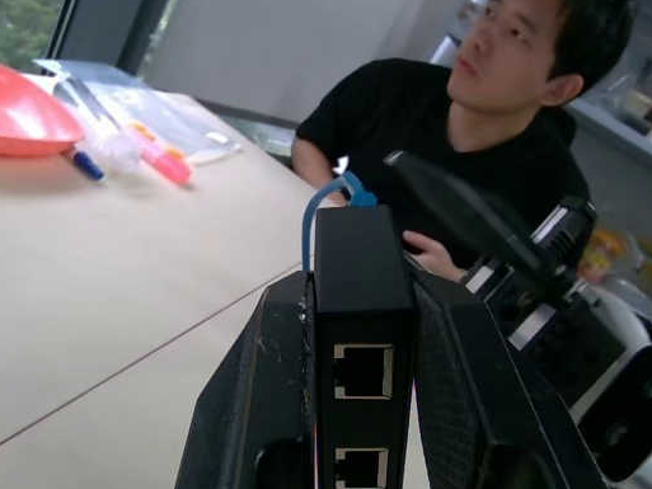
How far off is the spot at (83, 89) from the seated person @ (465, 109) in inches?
About 23.2 inches.
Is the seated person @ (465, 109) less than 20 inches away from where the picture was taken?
No
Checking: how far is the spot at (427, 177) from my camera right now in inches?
5.2 inches from the camera.
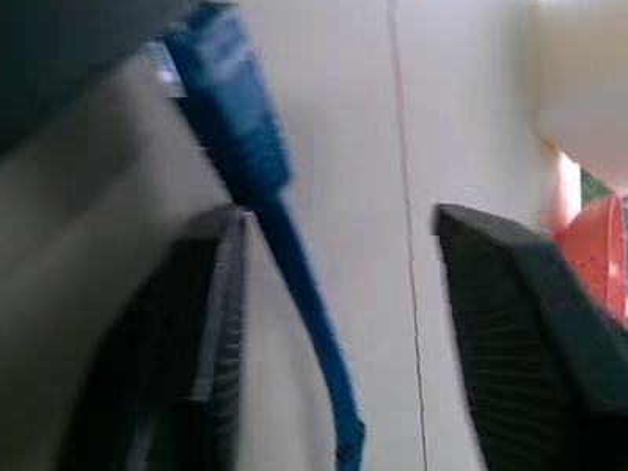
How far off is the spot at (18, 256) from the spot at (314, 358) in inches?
About 2.6 inches.
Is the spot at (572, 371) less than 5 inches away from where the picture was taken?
Yes
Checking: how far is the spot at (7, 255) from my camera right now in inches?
2.8 inches from the camera.
